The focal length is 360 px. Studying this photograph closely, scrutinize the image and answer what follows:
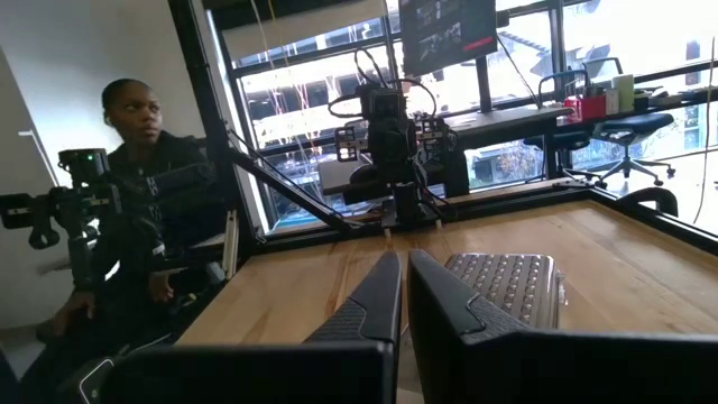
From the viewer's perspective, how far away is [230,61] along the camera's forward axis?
3.53m

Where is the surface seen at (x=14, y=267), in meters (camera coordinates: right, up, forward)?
(-2.575, -0.473, 2.668)

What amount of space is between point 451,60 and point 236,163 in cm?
81.9

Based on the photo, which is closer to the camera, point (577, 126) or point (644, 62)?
point (577, 126)

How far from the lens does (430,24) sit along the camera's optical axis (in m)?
1.28

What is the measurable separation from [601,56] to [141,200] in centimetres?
401.1

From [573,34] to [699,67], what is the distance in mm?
1079

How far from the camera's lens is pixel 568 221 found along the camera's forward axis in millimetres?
658

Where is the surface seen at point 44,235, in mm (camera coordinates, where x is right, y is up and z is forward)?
(-601, -60, 681)

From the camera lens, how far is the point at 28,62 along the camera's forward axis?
2422 mm

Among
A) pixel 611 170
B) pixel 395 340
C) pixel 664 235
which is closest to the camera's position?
pixel 395 340

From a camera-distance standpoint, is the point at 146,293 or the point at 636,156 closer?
the point at 146,293

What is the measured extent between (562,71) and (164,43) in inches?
148.25

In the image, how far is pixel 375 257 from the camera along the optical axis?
0.69m

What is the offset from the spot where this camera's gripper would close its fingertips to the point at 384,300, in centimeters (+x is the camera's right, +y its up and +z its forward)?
(-0.6, -0.1, -3.6)

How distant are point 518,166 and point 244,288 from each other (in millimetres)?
3141

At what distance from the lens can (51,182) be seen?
244.4 cm

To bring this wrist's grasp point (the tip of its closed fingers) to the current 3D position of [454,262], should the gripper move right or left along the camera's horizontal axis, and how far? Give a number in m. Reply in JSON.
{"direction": "right", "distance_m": 0.103}

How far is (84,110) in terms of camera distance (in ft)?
9.04

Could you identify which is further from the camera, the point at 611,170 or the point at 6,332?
the point at 611,170

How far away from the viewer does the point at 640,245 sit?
51.7cm

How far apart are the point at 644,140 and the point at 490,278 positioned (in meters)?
3.85

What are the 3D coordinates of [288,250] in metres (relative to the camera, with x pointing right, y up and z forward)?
(-0.166, -0.106, 0.824)

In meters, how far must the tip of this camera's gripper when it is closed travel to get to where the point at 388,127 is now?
0.50

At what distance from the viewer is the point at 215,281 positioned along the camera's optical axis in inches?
31.79

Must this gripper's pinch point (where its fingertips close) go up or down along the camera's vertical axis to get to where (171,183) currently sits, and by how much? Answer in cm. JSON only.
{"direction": "up", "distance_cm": 6.9}

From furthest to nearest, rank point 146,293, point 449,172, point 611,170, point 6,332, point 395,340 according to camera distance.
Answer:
point 611,170, point 6,332, point 449,172, point 146,293, point 395,340
